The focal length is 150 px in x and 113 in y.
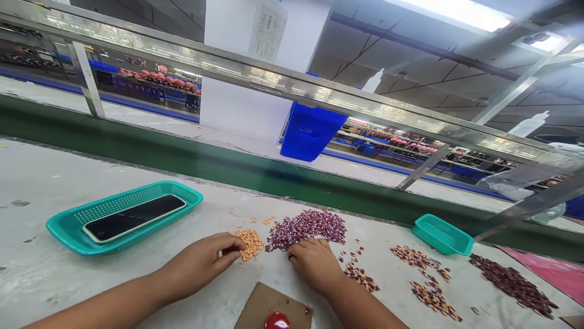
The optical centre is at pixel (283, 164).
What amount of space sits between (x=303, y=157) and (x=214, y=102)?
35.87 inches

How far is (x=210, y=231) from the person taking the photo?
1.178ft

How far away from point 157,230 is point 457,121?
2.748 ft

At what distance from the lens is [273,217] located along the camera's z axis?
0.46 m

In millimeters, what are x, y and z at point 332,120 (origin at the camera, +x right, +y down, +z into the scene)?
(287, -340, 853)

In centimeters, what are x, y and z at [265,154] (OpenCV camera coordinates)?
(-12.3, -8.9, 95.4)

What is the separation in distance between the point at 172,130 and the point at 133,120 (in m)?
0.24

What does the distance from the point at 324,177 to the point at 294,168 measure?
19.9 cm

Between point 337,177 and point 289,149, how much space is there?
0.40 metres

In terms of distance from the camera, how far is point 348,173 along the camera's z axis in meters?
1.06

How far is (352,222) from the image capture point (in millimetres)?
535

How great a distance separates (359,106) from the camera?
5273mm

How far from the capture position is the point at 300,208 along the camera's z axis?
529mm

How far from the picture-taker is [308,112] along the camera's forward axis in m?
0.84

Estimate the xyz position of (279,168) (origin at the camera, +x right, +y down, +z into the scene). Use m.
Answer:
(-0.027, 0.035, 0.830)

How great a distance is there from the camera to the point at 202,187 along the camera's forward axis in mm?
498

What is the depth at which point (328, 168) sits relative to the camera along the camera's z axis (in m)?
1.03
